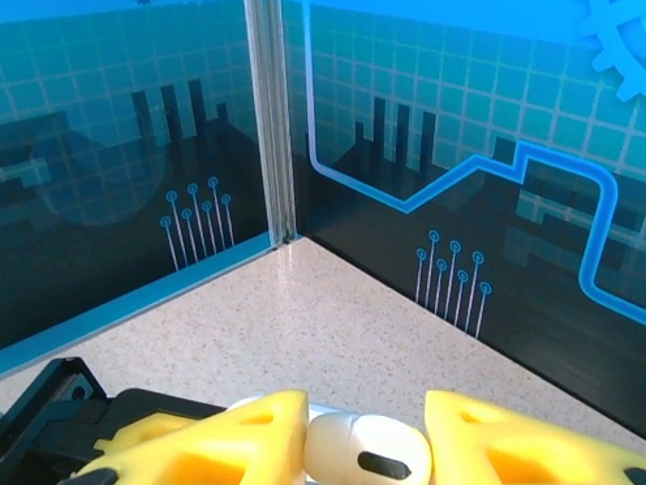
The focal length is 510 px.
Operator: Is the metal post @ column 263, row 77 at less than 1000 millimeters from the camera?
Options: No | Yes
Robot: Yes
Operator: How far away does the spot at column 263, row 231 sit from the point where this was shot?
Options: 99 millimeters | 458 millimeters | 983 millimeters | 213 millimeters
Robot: 983 millimeters
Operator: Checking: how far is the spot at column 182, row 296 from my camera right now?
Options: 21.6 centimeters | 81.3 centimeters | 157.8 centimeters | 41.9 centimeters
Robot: 81.3 centimeters
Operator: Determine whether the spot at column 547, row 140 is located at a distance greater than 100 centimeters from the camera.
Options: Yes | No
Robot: No
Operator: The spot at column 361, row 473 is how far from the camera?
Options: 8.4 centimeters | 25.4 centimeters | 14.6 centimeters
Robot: 8.4 centimeters
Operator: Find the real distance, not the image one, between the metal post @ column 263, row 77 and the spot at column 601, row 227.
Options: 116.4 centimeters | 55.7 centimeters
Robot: 55.7 centimeters
